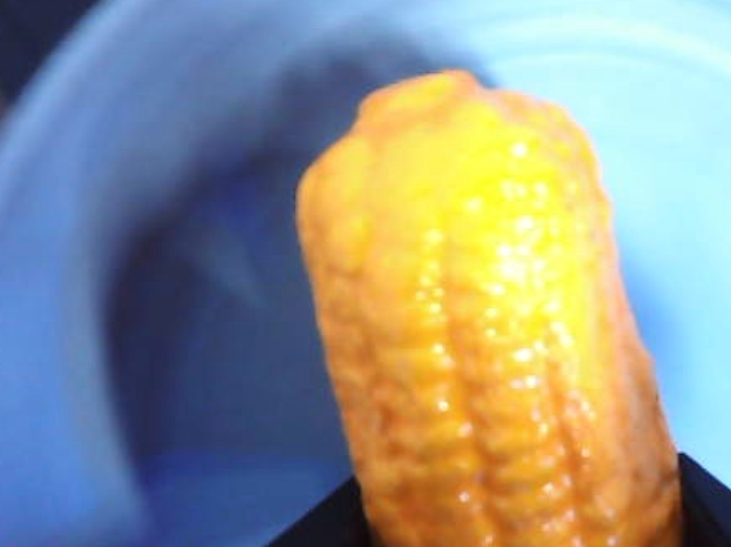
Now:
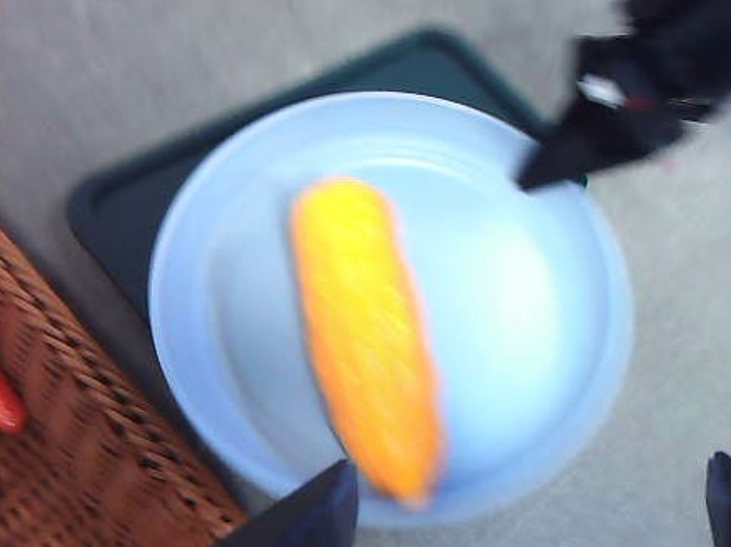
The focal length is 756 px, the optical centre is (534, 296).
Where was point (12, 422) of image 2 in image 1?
out of view
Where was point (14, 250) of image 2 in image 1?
out of view
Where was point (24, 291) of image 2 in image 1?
out of view
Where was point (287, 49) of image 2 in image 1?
out of view
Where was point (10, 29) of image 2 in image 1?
out of view
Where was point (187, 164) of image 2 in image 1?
out of view
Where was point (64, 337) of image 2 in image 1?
out of view
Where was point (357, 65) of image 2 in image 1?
out of view
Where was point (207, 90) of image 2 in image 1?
out of view
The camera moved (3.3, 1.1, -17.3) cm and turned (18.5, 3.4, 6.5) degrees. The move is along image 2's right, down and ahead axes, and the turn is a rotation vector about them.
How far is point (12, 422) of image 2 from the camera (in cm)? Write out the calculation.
Same point in image 1: out of view, so can't triangulate
Estimated depth ≈ 33.0 cm
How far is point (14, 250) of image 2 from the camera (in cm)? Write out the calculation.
Same point in image 1: out of view, so can't triangulate
Estimated depth ≈ 32.6 cm
